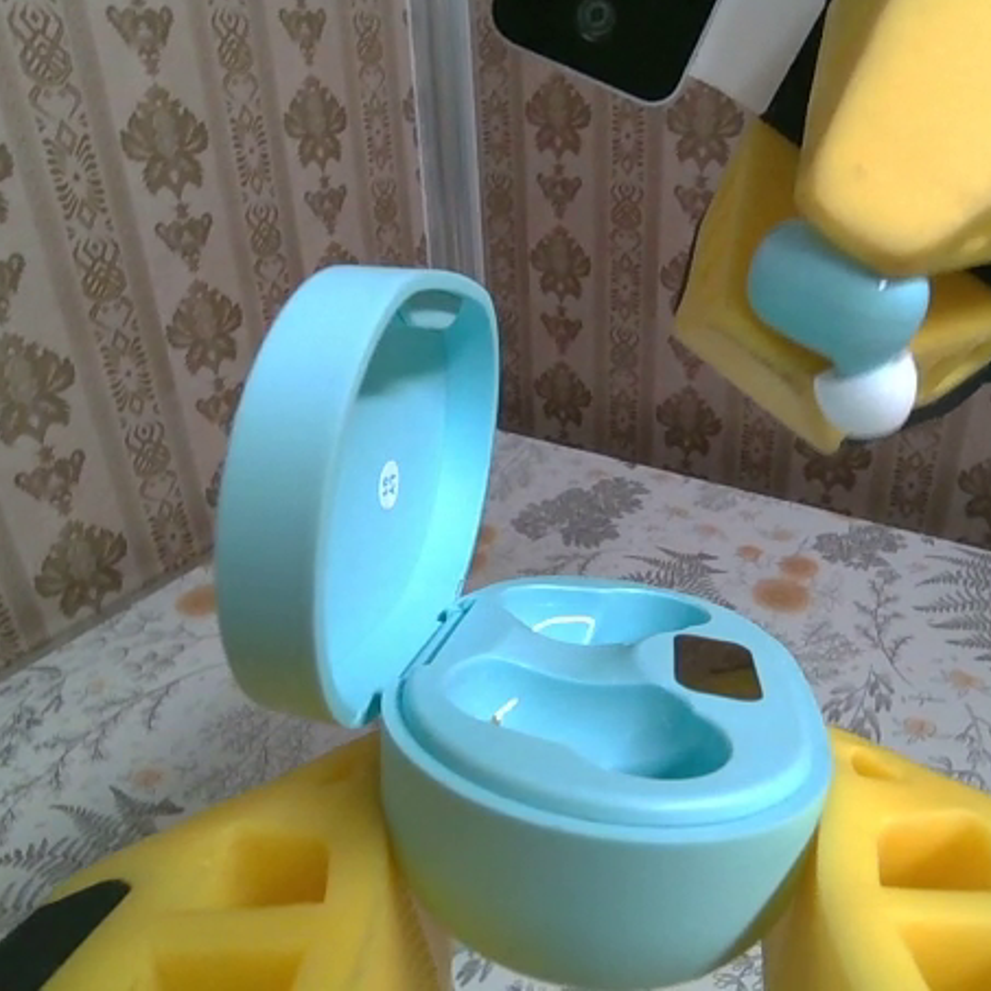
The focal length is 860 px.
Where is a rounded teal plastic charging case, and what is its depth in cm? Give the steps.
Location: (600, 817)
Edges: (256, 363), (746, 946)
Apparent span = sqrt((746 - 256)**2 + (946 - 363)**2) = 762 px
True span ~ 5.6 cm
Distance = focal length * true span / apparent span = 860 * 5.6 / 762 = 6.3 cm
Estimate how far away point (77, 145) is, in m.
0.54
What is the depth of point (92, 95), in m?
0.54
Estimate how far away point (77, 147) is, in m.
0.54
